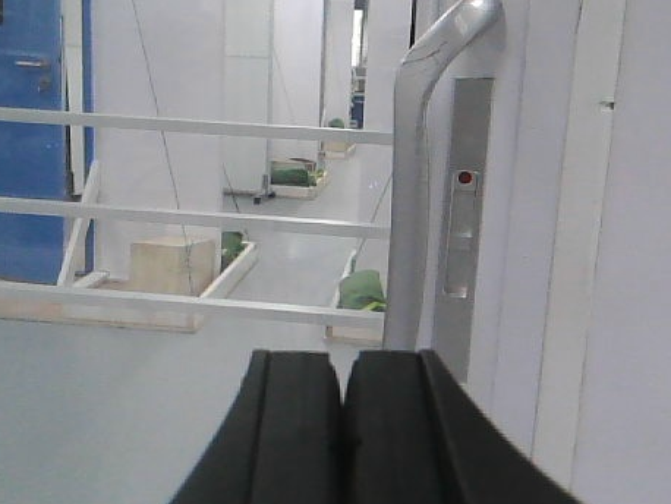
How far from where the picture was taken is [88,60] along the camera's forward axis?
51.9 centimetres

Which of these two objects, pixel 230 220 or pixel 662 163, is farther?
pixel 230 220

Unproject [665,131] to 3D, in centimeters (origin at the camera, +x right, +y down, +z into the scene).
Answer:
(21.9, -8.1, 47.6)

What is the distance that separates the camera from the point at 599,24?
46.2cm

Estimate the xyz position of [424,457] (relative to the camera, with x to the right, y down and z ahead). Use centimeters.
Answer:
(1.1, 2.6, 9.2)

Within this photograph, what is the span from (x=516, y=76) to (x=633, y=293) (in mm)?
172

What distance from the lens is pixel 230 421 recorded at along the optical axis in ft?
0.329

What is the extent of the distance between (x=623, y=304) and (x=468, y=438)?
45.4cm

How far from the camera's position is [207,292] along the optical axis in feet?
1.792

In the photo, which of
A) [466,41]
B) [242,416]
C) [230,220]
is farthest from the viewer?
[230,220]

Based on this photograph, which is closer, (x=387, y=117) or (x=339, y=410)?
(x=339, y=410)

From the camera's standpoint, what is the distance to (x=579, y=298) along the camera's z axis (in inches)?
19.98

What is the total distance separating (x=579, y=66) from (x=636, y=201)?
0.329 ft

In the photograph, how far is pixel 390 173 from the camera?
51.8cm

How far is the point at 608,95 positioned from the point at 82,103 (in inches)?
14.59

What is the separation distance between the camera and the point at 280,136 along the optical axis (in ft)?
1.692

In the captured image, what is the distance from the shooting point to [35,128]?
0.537 meters

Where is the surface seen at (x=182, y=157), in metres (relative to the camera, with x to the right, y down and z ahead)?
(-0.110, -0.068, 0.520)

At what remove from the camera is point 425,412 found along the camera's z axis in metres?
0.101

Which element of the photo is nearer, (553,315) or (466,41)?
(466,41)

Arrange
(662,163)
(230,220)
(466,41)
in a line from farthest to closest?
1. (230,220)
2. (662,163)
3. (466,41)

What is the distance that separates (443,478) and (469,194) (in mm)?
417

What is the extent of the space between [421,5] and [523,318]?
22.5 centimetres
